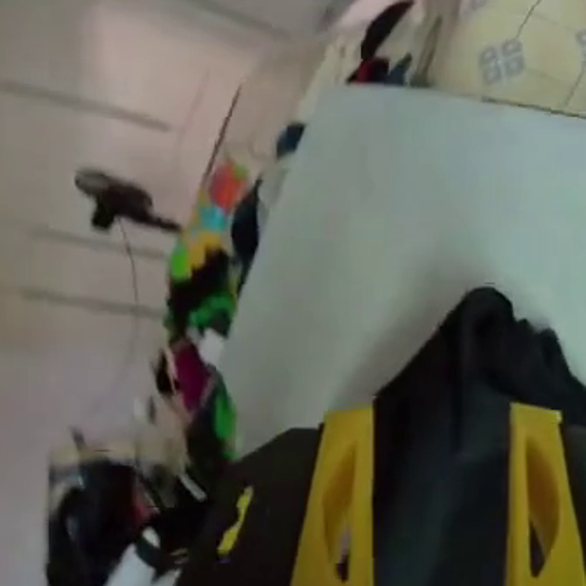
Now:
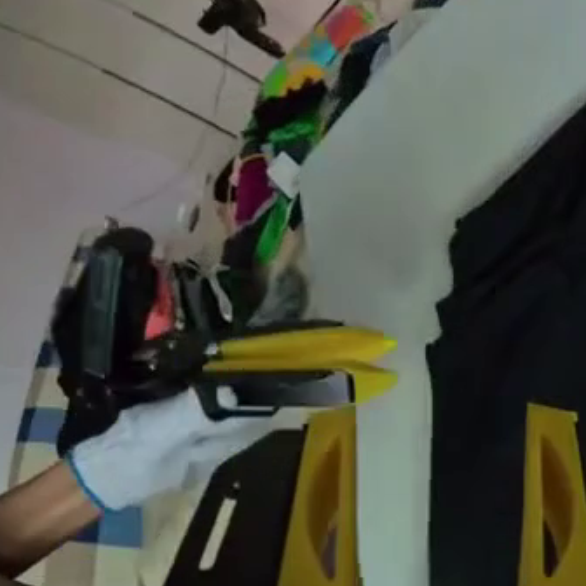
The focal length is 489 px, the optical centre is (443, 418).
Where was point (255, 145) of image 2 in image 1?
[179, 332]
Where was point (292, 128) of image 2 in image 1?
[208, 304]
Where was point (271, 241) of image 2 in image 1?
[226, 419]
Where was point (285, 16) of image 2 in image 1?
[169, 191]
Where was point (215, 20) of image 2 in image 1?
[106, 215]
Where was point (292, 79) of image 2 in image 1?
[193, 255]
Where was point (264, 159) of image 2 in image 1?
[192, 343]
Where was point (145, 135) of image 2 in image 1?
[80, 341]
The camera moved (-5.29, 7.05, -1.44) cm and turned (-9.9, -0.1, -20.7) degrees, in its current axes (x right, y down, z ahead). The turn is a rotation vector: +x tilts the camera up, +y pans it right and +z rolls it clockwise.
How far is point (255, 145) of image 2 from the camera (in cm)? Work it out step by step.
Match in image 1: (179, 332)
Lens distortion: too large to triangulate
Estimated depth ≈ 129.0 cm
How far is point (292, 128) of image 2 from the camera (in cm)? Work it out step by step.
Match in image 1: (208, 304)
Lens distortion: too large to triangulate
Estimated depth ≈ 127.1 cm
